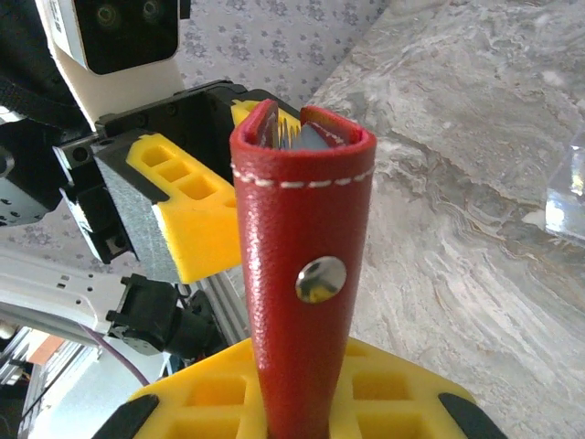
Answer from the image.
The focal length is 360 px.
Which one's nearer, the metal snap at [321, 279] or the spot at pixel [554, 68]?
That's the metal snap at [321, 279].
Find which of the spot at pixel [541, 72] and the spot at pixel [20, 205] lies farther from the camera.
The spot at pixel [541, 72].
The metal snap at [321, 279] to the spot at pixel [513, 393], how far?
0.297 m
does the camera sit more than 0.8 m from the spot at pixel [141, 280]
no
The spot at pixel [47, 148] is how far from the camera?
Looks like 0.222 m.
